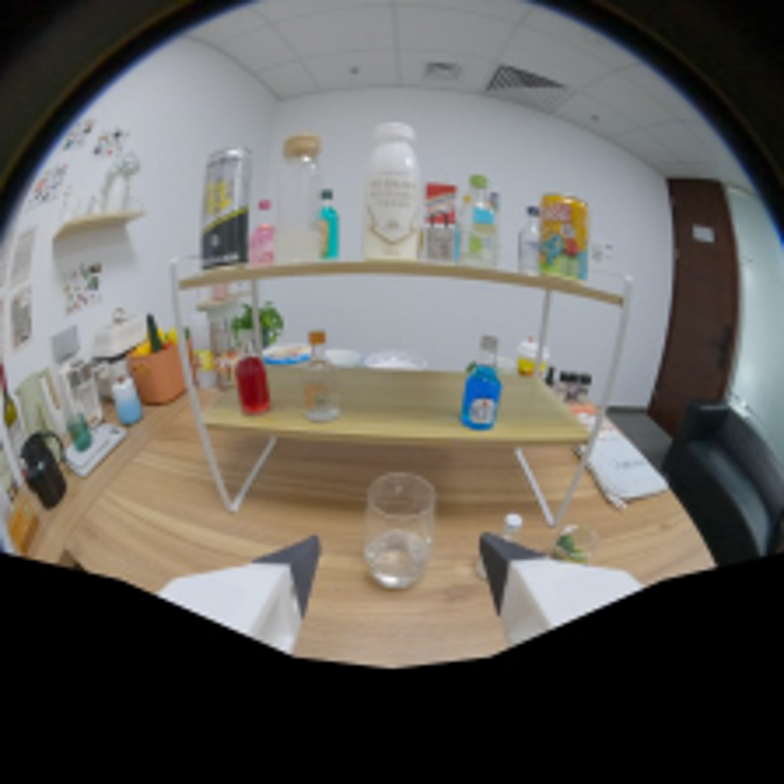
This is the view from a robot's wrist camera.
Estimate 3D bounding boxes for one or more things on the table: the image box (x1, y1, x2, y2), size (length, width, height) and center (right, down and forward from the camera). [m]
1. clear drinking glass: [364, 472, 438, 588]; [0.068, 0.064, 0.134]; [0.007, 0.157, 0.291] m

